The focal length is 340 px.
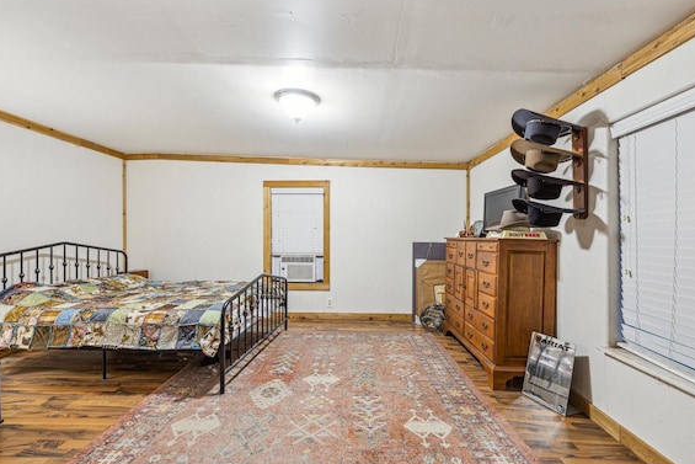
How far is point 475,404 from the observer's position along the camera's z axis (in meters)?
2.61

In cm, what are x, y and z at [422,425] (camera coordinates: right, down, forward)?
(51, 131, 231)

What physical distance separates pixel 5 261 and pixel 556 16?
4.93 metres

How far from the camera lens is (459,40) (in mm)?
1929

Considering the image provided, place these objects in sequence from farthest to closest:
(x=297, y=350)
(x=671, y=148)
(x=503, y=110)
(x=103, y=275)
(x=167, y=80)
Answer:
(x=103, y=275) → (x=297, y=350) → (x=503, y=110) → (x=167, y=80) → (x=671, y=148)

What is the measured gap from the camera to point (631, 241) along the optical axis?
222 cm

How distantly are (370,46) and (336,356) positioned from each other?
9.53ft

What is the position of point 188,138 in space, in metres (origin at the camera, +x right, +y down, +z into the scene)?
(-1.98, -1.17, 4.17)

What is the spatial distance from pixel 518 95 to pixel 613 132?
75 cm

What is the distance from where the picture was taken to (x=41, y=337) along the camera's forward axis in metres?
2.79

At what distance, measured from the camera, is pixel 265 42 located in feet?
6.51

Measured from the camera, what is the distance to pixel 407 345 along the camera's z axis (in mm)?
3946

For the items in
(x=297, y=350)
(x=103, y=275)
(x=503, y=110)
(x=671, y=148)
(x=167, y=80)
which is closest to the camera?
(x=671, y=148)

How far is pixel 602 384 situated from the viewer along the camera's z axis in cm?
235

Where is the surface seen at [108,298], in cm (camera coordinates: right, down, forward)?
(-234, 65, 331)

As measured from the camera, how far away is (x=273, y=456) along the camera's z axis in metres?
2.00

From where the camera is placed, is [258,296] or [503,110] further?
[258,296]

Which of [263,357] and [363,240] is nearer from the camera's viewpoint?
[263,357]

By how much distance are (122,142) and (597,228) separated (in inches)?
208

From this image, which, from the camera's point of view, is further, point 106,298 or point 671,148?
point 106,298

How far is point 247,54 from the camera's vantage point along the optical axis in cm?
213

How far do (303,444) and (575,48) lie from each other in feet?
9.67

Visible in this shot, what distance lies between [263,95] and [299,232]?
2.70 metres
